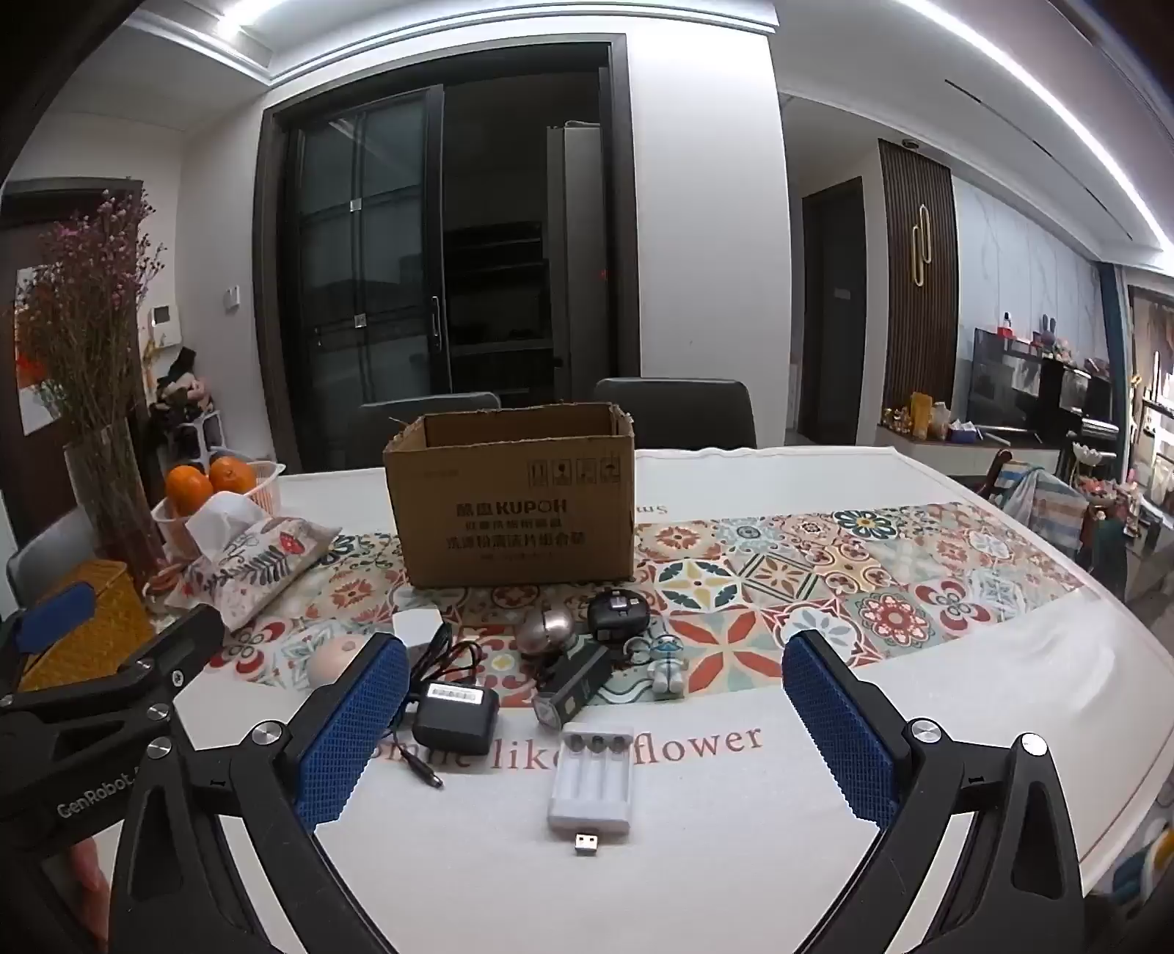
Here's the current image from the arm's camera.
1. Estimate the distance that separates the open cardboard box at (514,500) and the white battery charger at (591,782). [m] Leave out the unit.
0.245
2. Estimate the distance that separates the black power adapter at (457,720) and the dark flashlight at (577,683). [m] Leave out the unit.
0.084
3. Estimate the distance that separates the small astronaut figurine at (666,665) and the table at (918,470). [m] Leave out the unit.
0.728
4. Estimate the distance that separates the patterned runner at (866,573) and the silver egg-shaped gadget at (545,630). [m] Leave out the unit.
0.351
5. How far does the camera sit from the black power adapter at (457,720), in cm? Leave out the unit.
25.5
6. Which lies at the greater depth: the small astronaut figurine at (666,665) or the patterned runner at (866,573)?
patterned runner
